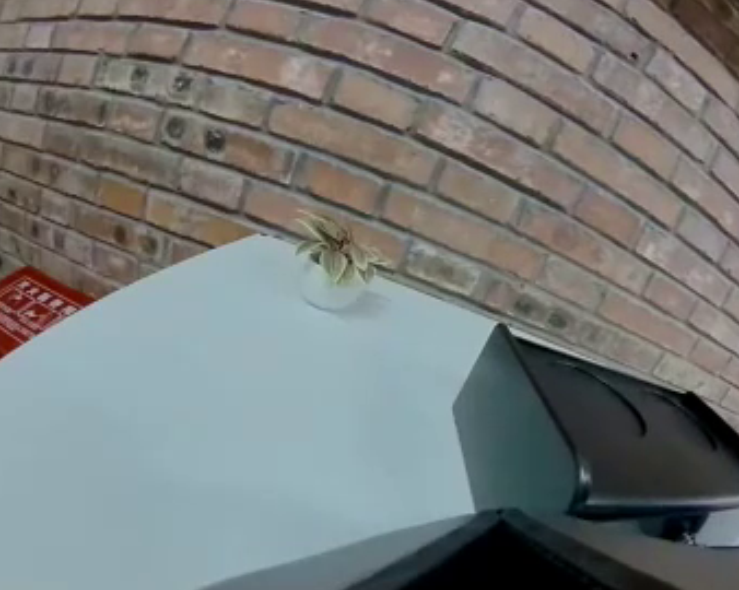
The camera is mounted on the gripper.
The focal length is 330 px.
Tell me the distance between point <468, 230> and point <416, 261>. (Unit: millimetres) Roughly 83 millimetres.
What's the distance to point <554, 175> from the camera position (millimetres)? Roughly 381 millimetres.
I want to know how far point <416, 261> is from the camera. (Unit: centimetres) Roughly 46 centimetres.
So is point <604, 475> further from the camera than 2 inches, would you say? Yes.
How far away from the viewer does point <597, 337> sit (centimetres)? Roughly 43 centimetres.
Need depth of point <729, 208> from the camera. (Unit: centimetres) Roughly 31 centimetres.
